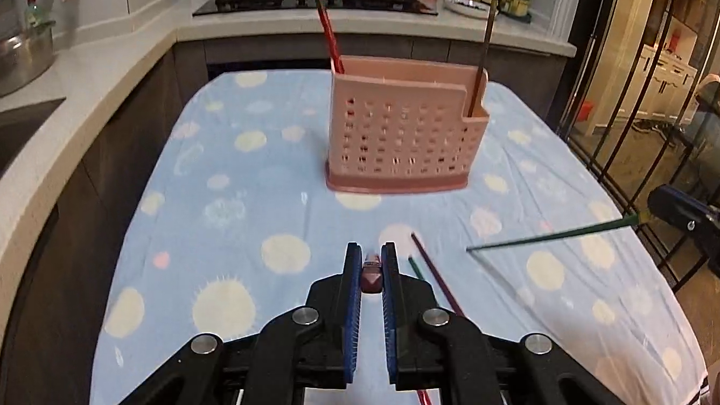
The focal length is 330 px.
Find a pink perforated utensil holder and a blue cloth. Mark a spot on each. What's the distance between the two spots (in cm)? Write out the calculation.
Pink perforated utensil holder: at (401, 133), depth ≈ 35.4 cm
Blue cloth: at (236, 223), depth ≈ 33.6 cm
Offset across the image ≈ 20.3 cm
Depth offset = 35.4 - 33.6 = 1.8 cm
Distance = √(offset across the image² + depth offset²) = √(20.3² + 1.8²) = 20.4 cm
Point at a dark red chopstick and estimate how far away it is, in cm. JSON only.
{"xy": [326, 21], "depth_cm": 32.7}
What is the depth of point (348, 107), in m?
0.33
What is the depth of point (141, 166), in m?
0.59
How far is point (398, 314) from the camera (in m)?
0.08
